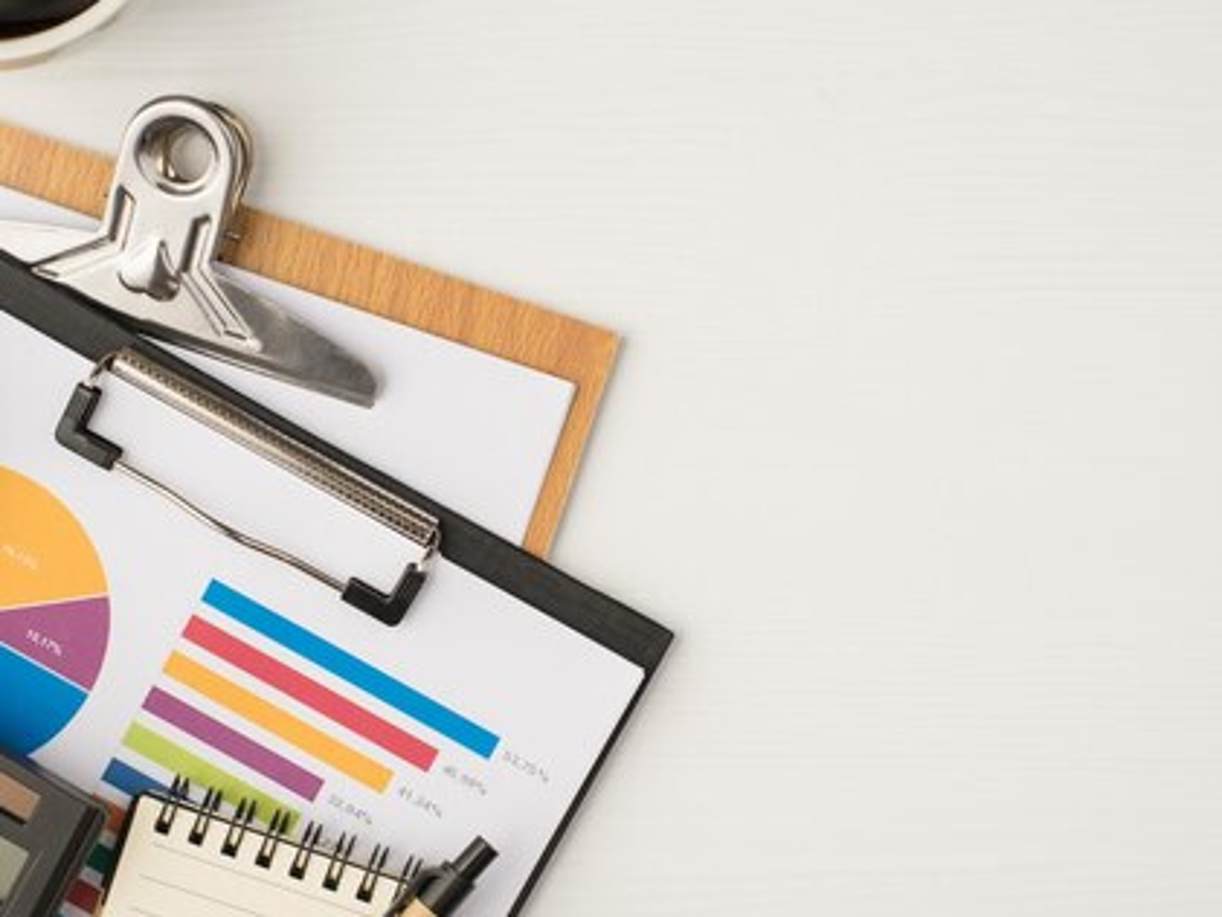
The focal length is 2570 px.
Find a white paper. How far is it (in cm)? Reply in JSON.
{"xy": [419, 375], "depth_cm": 62.3}
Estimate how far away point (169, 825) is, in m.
0.625
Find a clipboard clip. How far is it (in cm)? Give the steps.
Pixel: (181, 253)
Opposite edges: (111, 190), (367, 407)
Size in the image = √((367 − 111)² + (407 − 190)²) = 336 px
True size ≈ 8.1 cm
Depth = focal length × true size ÷ size in the image = 2570 × 8.1 ÷ 336 = 62.0 cm
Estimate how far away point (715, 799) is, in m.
0.627
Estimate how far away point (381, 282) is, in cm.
62.3
